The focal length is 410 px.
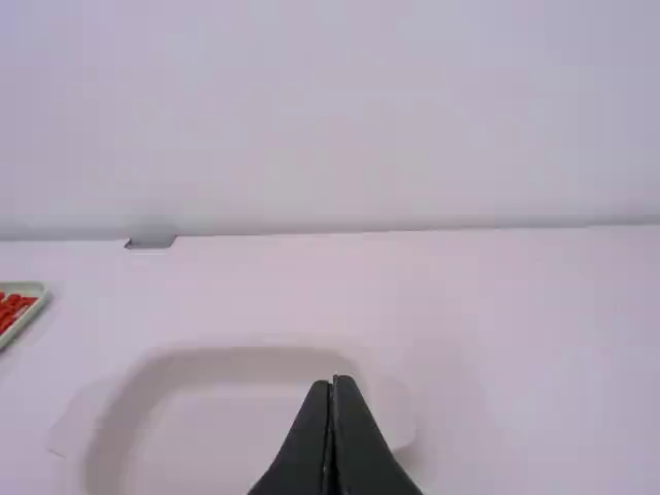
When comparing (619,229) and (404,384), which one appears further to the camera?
(619,229)

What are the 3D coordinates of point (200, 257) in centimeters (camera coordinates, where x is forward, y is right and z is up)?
(52.8, -17.1, -0.7)

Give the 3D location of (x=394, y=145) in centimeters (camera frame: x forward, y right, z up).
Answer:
(54.2, 8.5, 14.2)

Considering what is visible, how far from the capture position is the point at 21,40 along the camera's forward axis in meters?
0.470

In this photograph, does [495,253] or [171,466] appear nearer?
[171,466]

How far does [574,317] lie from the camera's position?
41.4 cm

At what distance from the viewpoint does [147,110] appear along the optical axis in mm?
512

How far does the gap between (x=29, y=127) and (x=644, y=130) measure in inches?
32.00

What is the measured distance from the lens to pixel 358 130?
53.0 cm

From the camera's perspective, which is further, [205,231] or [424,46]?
[205,231]

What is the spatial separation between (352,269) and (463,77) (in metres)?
0.277

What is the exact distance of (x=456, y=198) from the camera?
1.907ft

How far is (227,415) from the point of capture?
318 millimetres

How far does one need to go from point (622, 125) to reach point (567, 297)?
0.892 ft

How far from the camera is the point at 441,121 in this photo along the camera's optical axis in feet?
1.730

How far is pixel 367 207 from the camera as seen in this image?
58.5cm

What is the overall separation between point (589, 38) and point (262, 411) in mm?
556

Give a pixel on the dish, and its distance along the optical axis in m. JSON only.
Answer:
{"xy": [238, 356], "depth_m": 0.338}
